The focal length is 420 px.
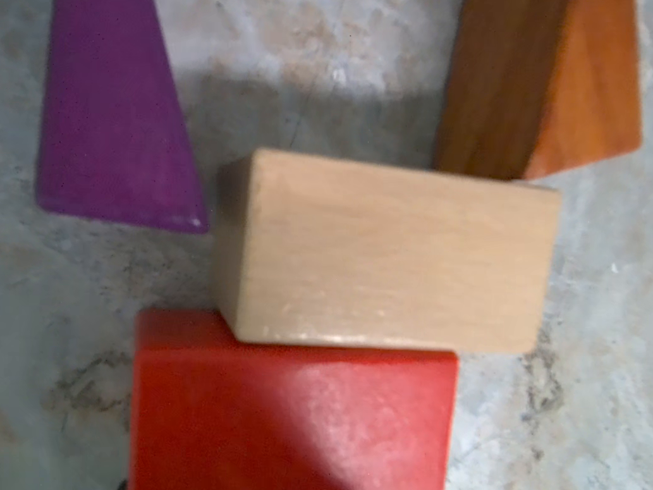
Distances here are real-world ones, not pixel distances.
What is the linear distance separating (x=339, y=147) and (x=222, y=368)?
0.184ft

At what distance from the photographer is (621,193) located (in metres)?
0.14

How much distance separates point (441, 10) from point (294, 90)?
0.04 m

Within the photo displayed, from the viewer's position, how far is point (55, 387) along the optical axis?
0.265 ft

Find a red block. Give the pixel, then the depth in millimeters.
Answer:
(292, 428), 72 millimeters

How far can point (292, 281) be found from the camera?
7.0 cm

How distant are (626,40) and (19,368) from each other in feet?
0.43

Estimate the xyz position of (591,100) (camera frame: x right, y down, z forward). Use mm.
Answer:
(45, -24, 89)

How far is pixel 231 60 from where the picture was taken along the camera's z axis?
3.52 inches

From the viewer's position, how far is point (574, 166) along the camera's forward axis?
3.54 inches

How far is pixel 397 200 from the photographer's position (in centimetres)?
7.6

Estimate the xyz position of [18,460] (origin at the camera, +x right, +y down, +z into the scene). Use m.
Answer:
(-0.066, 0.044, 0.079)

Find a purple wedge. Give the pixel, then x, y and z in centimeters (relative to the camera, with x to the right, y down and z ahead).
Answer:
(107,101), at (-3.2, -2.0, 5.7)

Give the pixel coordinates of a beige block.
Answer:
(384, 259)

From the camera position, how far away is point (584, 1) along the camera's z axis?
0.09 meters

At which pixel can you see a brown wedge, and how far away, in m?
[553, 35], 0.087 m

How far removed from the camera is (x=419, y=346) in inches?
3.19

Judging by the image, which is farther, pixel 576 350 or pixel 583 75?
pixel 576 350

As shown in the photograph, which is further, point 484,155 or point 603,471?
point 603,471

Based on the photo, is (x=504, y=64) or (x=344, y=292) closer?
(x=344, y=292)

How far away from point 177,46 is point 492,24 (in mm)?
66
